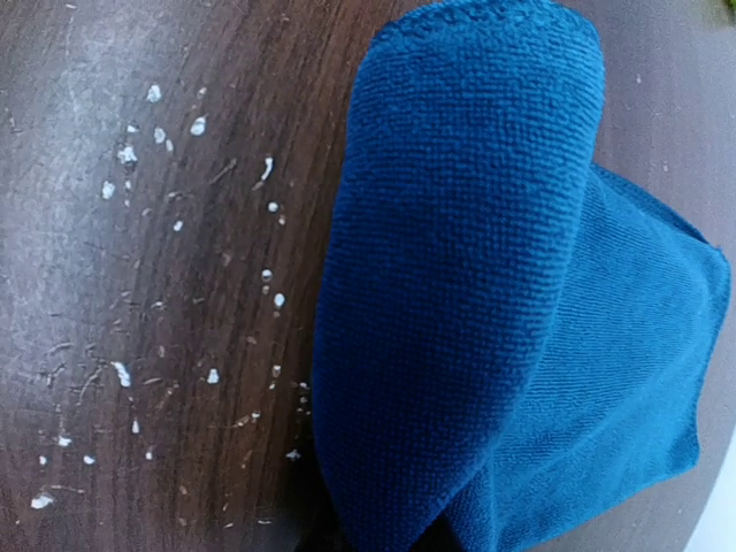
Verify: the spot at (182, 365) has smaller depth from the camera than the spot at (664, 330). (Y/N) Y.
If I'm looking through this camera, how far away is the spot at (235, 484)? Answer in a sentence. The distance between the lens and the spot at (235, 484) is 0.084 metres.
Which one is more distant from the lens: the spot at (696, 242) or the spot at (346, 398)? Answer in a sentence. Measured from the camera, the farther of the spot at (696, 242) and the spot at (346, 398) is the spot at (696, 242).
